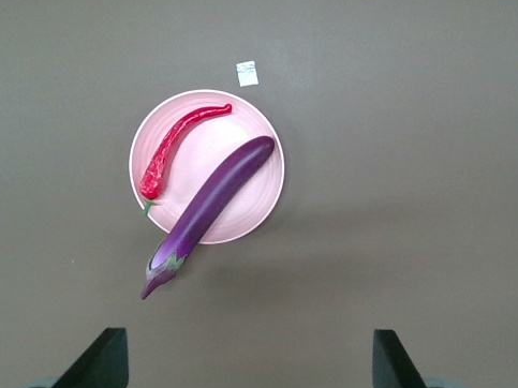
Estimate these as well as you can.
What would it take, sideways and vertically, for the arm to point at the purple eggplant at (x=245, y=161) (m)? Move 0.030m to the left and 0.056m up.
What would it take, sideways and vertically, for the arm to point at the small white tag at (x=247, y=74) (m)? Move 0.030m to the left and 0.168m up.
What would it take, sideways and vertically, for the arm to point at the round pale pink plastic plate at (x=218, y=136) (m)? Move 0.068m to the left and 0.087m up.
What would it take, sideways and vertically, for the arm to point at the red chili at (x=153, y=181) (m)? Move 0.146m to the left and 0.030m up.
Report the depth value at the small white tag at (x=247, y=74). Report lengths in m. That's 0.540m.
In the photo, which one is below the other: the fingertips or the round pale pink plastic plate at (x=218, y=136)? In the photo, the fingertips are below the round pale pink plastic plate at (x=218, y=136).
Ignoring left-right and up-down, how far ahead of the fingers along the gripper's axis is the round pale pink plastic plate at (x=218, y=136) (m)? 0.386m.
